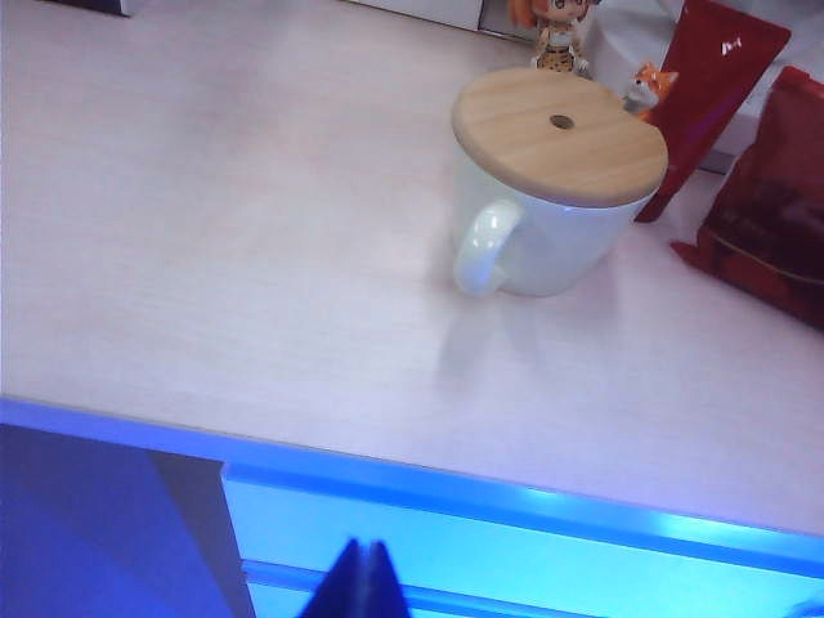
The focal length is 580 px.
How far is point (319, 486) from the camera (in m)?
0.285
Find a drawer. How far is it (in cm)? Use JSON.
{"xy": [290, 527], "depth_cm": 33.1}
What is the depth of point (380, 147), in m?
0.381
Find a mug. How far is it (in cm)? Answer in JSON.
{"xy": [528, 245], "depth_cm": 27.3}
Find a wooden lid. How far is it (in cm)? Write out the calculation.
Location: (601, 161)
Endpoints: (455, 102), (663, 172)
Span in pixels = √((663 − 455)² + (172 − 102)²) = 219 px
True span ≈ 10.0 cm
Distance from the camera = focal length × true span ÷ span in pixels = 580 × 10.0 ÷ 219 = 26.5 cm
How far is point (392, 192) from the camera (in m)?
0.354
